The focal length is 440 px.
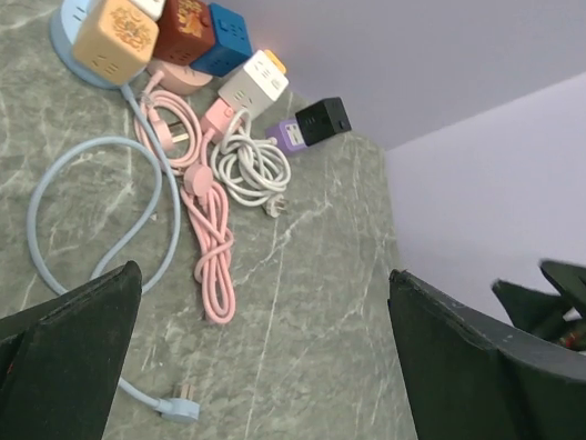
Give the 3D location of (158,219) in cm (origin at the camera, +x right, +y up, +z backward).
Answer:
(-15.3, 0.1, -48.9)

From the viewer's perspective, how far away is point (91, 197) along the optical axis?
43.2 cm

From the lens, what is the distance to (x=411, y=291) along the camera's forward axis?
124mm

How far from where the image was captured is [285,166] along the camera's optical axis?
0.630m

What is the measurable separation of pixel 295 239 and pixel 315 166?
165mm

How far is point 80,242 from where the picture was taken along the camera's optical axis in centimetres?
41.2

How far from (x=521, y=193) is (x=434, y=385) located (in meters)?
0.834

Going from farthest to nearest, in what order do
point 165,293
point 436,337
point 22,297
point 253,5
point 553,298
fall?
point 253,5, point 553,298, point 165,293, point 22,297, point 436,337

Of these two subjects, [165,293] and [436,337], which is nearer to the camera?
[436,337]

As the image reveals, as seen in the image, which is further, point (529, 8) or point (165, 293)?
point (529, 8)

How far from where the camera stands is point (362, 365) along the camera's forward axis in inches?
28.61

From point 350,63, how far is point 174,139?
364 millimetres

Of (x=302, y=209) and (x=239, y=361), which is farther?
(x=302, y=209)

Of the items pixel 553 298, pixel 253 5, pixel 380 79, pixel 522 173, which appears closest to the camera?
pixel 553 298

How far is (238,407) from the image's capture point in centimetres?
50.7

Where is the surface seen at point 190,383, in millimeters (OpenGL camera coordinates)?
(-111, -177, -463)

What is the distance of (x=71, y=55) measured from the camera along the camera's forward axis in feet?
1.434

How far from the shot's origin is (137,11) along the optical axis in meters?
0.424

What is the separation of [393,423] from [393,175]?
531 millimetres

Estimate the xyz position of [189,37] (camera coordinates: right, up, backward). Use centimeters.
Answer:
(-11.6, 20.4, -48.1)

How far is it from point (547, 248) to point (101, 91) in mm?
763

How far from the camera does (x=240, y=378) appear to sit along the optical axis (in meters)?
0.519

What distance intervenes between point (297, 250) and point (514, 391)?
604 mm
